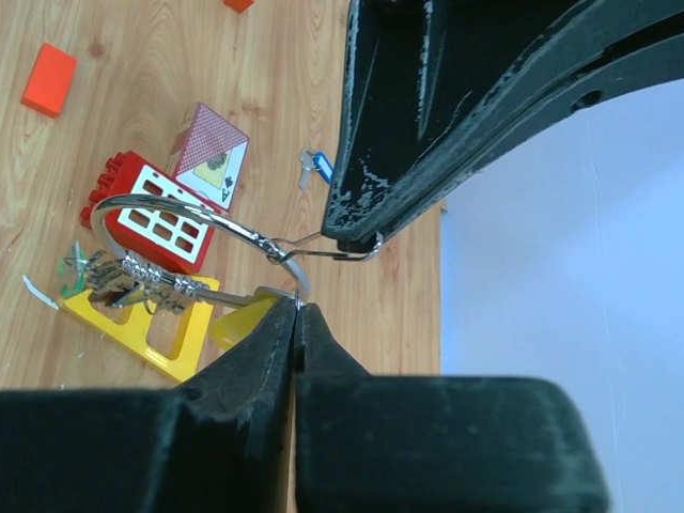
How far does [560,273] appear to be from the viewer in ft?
2.242

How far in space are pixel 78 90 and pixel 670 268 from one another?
0.692 metres

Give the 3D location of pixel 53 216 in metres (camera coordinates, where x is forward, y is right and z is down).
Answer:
(0.332, -0.218, -0.030)

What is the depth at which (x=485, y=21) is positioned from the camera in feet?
0.414

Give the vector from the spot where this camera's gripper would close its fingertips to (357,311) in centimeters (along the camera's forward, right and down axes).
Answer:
(45.4, 3.4, 5.5)

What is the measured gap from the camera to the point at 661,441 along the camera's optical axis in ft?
1.865

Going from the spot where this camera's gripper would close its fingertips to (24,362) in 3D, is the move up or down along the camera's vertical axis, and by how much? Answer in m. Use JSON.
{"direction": "down", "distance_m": 0.058}

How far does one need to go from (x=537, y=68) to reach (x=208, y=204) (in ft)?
1.111

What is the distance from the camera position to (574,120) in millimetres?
721

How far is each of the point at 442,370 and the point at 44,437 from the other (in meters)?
0.768

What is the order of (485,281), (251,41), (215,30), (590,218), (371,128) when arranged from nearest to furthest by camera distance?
1. (371,128)
2. (215,30)
3. (251,41)
4. (590,218)
5. (485,281)

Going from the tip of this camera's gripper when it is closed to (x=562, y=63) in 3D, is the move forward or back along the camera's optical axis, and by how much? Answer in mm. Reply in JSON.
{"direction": "back", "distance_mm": 33}

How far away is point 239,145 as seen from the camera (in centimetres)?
45.5

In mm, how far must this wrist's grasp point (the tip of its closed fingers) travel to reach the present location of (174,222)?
262

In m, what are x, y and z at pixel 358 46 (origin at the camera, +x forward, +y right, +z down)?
(0.136, 0.005, -0.062)

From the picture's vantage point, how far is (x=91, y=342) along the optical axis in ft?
1.124

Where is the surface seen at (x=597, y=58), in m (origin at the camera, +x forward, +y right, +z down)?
(0.122, 0.066, -0.051)

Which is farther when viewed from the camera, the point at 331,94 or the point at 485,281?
the point at 485,281

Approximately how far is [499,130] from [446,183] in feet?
0.064

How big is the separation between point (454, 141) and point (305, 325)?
61 millimetres

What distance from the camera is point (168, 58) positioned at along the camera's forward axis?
425 mm

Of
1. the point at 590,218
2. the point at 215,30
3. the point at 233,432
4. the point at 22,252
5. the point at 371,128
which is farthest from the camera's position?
the point at 590,218

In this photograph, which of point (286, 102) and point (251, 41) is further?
point (286, 102)

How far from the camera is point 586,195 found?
686 millimetres

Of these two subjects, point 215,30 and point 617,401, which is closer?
point 215,30

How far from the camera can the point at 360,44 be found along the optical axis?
0.446ft

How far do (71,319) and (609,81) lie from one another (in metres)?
0.358
